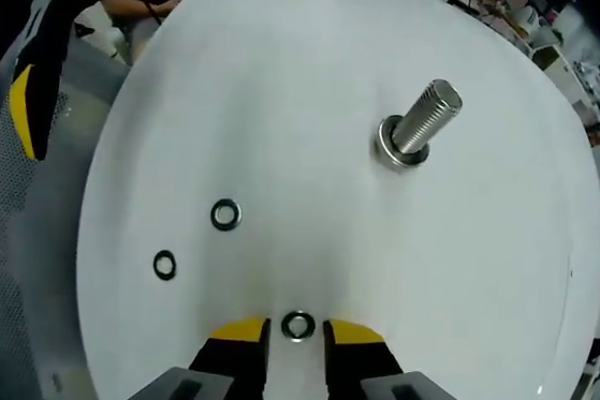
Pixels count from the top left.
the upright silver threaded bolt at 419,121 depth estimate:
3.6 in
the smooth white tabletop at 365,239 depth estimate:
5.0 in
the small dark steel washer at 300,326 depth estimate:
4.8 in
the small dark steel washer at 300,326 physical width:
0.8 in
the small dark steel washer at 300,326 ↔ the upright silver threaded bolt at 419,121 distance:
5.0 in
